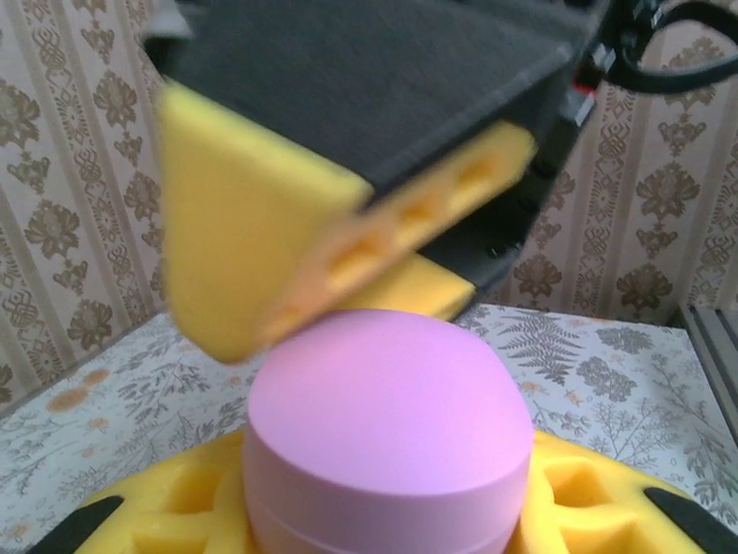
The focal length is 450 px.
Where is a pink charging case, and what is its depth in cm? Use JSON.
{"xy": [388, 444], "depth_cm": 5.1}
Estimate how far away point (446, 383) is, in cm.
6.2
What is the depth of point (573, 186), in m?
0.59
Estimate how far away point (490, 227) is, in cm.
13.9
